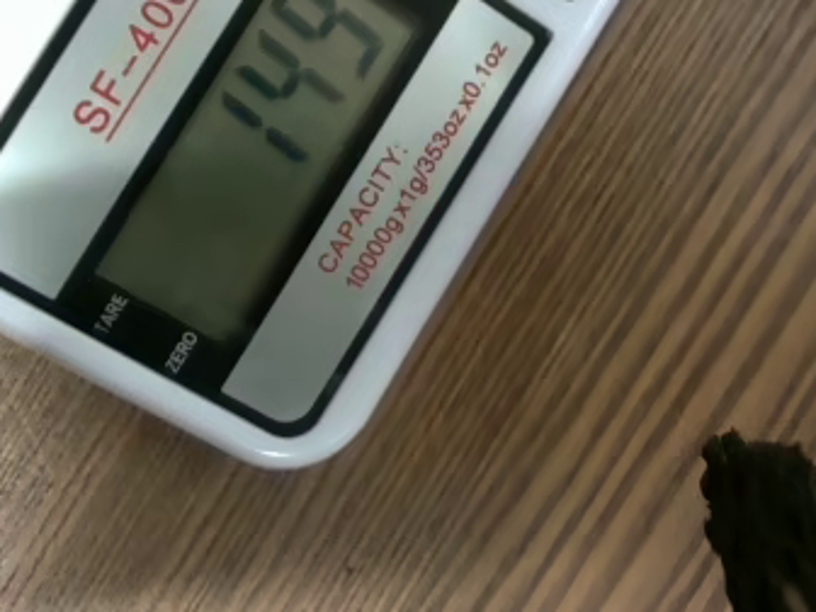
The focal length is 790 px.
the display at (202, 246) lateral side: Left.
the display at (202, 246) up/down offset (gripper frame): Up 0.8 inches.
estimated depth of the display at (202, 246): 4.1 inches.
